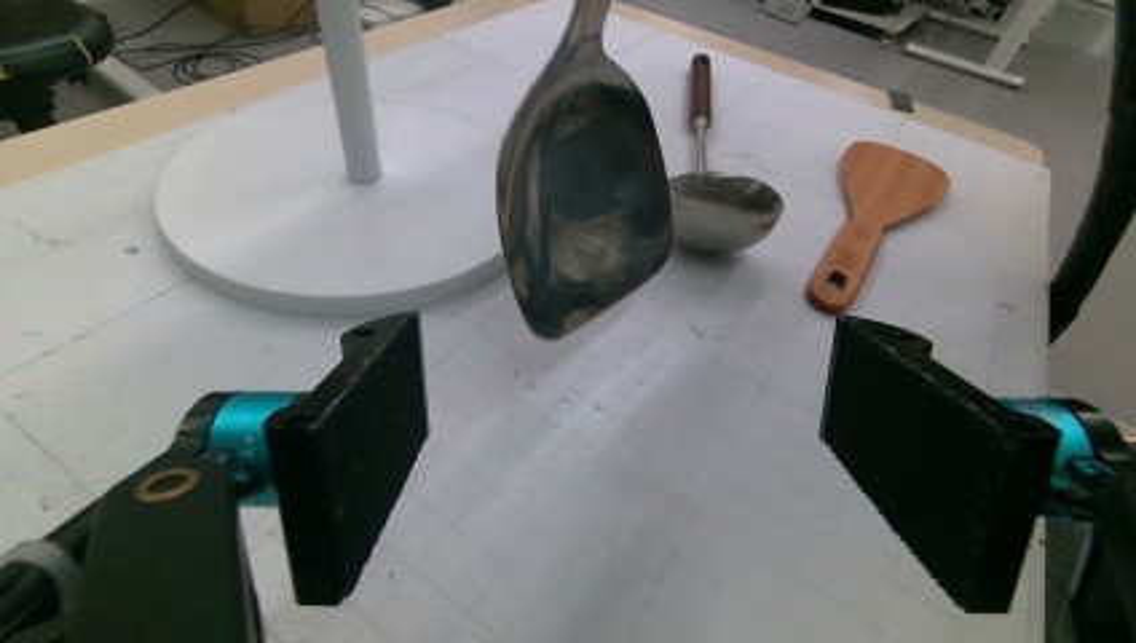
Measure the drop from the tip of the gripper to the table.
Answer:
11.9 cm
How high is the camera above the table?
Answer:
20.3 cm
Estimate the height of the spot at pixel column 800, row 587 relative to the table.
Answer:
0.0 cm
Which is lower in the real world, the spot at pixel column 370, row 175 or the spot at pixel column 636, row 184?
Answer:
the spot at pixel column 370, row 175
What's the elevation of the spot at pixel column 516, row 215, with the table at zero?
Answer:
9.4 cm
